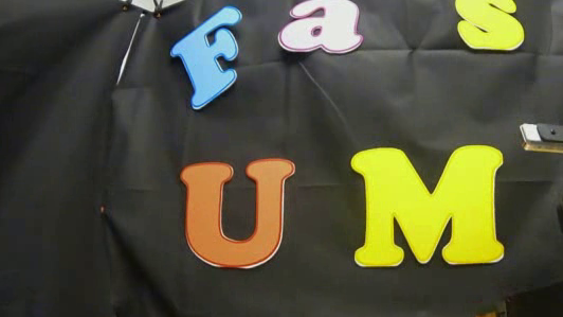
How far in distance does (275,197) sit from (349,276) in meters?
0.23

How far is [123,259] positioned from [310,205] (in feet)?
1.81

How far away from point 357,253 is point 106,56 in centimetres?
99.3

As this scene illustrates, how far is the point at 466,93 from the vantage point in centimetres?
57.4

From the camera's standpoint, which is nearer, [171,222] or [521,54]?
[521,54]

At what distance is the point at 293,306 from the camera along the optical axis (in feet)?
1.97

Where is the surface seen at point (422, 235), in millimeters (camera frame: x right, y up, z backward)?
(248, -151, -544)

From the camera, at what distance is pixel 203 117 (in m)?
0.80

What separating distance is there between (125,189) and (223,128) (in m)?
0.34

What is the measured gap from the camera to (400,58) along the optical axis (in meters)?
0.64

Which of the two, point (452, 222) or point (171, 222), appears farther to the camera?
point (171, 222)

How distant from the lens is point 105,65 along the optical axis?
3.108ft

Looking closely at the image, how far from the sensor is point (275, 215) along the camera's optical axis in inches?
25.98

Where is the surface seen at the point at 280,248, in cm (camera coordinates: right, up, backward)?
(-0.4, -19.8, -64.0)

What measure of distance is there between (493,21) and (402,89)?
297 millimetres

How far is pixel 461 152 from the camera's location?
21.74 inches

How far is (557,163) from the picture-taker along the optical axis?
480 millimetres

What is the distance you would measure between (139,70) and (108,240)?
0.55m

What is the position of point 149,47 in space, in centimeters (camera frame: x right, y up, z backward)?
(-40.9, 39.3, -93.3)

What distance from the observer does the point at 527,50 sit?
549 mm
